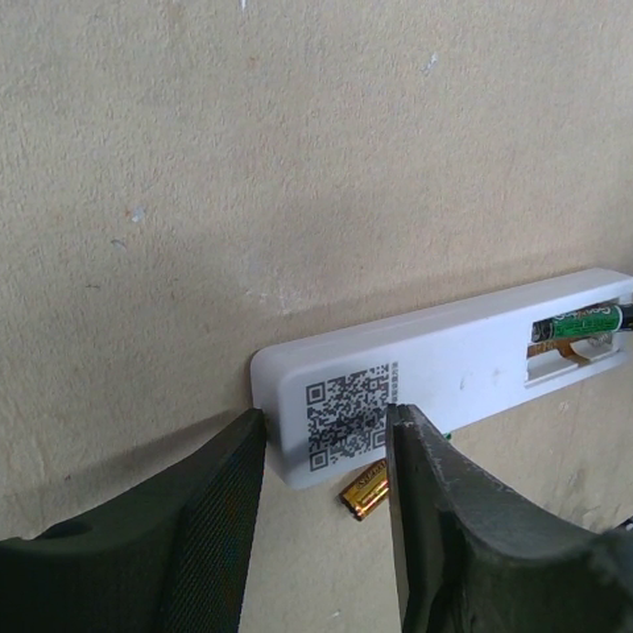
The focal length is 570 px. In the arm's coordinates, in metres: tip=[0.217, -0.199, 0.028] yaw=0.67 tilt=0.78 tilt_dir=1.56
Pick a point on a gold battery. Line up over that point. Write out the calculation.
Gold battery: at (364, 495)
Spot straight below the gripper: (333, 414)
Error right in the picture ≈ 0.020 m
Error up in the picture ≈ -0.040 m
Picture right, in the arm's axes = (cos(yaw), sin(yaw)) = (cos(0.67), sin(0.67)) = (0.784, 0.621)
Picture up, in the arm's axes = (-sin(yaw), cos(yaw)) = (-0.621, 0.784)
Move = error right · picture right + error up · picture up = 0.020 · (0.784, 0.621) + (-0.040) · (-0.621, 0.784) = (0.041, -0.019) m
Target = tip + move = (0.217, -0.199) + (0.041, -0.019) = (0.258, -0.218) m
Distance to move = √(0.041² + (-0.019)²) = 0.045 m
Lined up before the move (within 0.02 m)? 0.045 ≥ 0.02, so no
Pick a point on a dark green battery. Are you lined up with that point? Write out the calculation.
Dark green battery: at (600, 319)
Spot straight below the gripper: (333, 414)
Error right in the picture ≈ 0.106 m
Error up in the picture ≈ 0.011 m
Picture right, in the arm's axes = (cos(yaw), sin(yaw)) = (cos(0.67), sin(0.67)) = (0.784, 0.621)
Picture up, in the arm's axes = (-sin(yaw), cos(yaw)) = (-0.621, 0.784)
Move = error right · picture right + error up · picture up = 0.106 · (0.784, 0.621) + 0.011 · (-0.621, 0.784) = (0.076, 0.074) m
Target = tip + move = (0.217, -0.199) + (0.076, 0.074) = (0.293, -0.125) m
Distance to move = √(0.076² + 0.074²) = 0.106 m
Lined up (within 0.02 m)? 0.106 ≥ 0.02, so no
